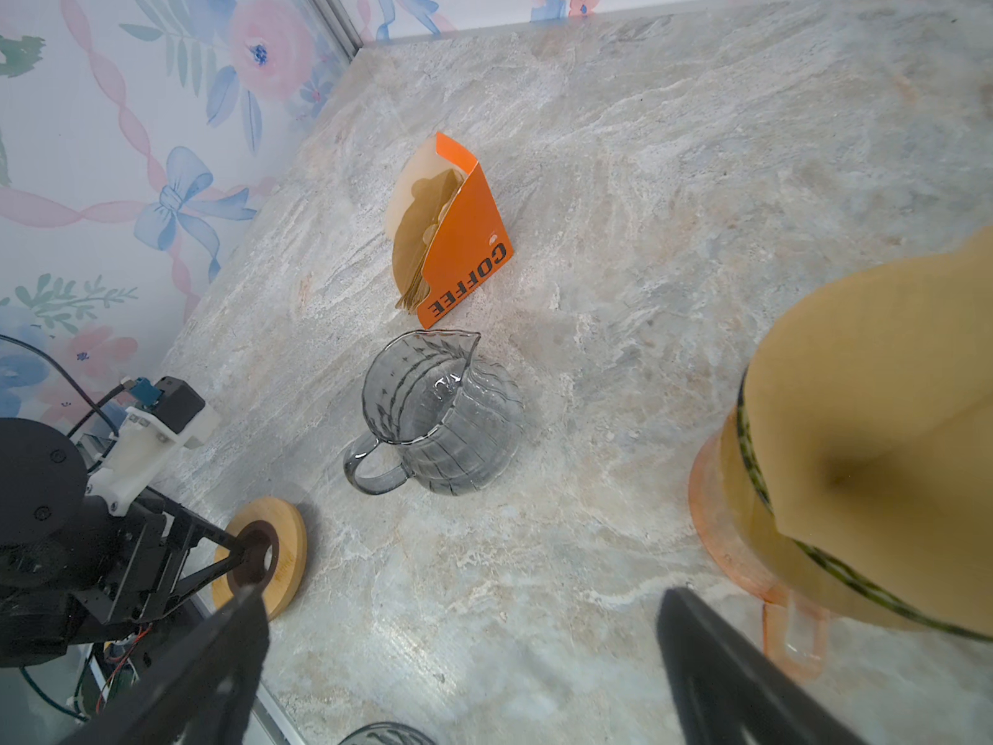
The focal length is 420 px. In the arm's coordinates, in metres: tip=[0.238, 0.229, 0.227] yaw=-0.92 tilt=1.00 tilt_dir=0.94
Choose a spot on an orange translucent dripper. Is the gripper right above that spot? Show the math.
Orange translucent dripper: at (708, 516)
Spot straight below the gripper: (595, 603)
Error right in the picture ~ 0.073 m
Error up in the picture ~ 0.040 m
Picture right, in the arm's axes = (cos(yaw), sin(yaw)) = (cos(-0.92), sin(-0.92)) = (0.606, -0.796)
Picture up, in the arm's axes = (-sin(yaw), cos(yaw)) = (0.796, 0.606)
Move = error right * picture right + error up * picture up = 0.073 * (0.606, -0.796) + 0.040 * (0.796, 0.606) = (0.076, -0.034) m
Target = tip + move = (0.238, 0.229) + (0.076, -0.034) = (0.314, 0.195) m
Length of the move = sqrt(0.076**2 + (-0.034)**2) = 0.083 m
Lined up (within 0.02 m)? 0.083 >= 0.02, so no
